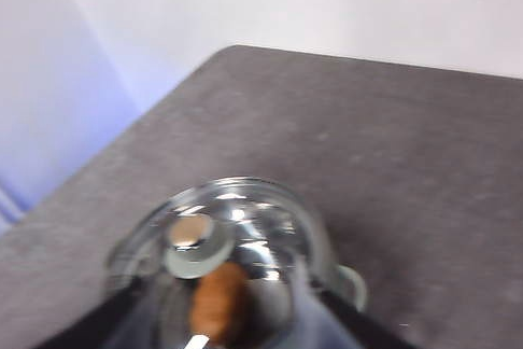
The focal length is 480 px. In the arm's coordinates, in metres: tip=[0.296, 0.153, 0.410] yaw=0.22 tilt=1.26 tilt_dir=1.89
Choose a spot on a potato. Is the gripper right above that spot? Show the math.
Potato: at (218, 304)
Going straight down, the gripper lands: below the image
Gap right in the image ≈ -0.094 m
Gap up in the image ≈ 0.219 m
Image right, in the arm's axes = (cos(yaw), sin(yaw)) = (cos(0.22), sin(0.22)) = (0.976, 0.218)
Image up, in the arm's axes = (-sin(yaw), cos(yaw)) = (-0.218, 0.976)
Move = gap right × image right + gap up × image up = -0.094 × (0.976, 0.218) + 0.219 × (-0.218, 0.976) = (-0.139, 0.193) m
Target = tip + move = (0.296, 0.153) + (-0.139, 0.193) = (0.157, 0.346) m
Distance to move = √((-0.139)² + 0.193²) = 0.238 m
Lined up (within 0.02 m)? 0.238 ≥ 0.02, so no
